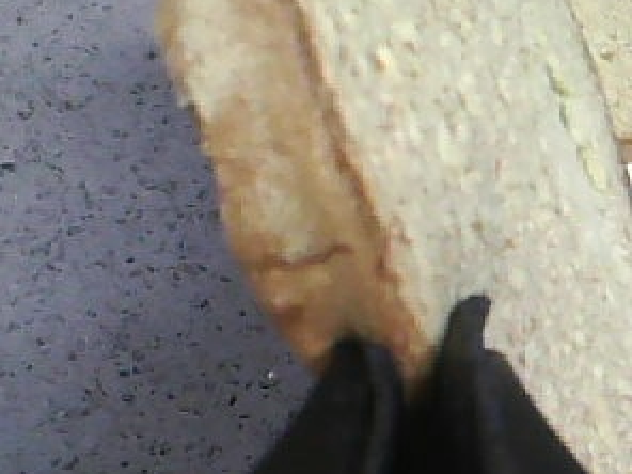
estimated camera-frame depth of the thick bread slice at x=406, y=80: 129 millimeters
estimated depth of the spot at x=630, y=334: 174 millimeters
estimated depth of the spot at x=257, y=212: 119 millimeters
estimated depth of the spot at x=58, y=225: 280 millimeters
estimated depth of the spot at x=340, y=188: 115 millimeters
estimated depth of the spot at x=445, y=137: 134 millimeters
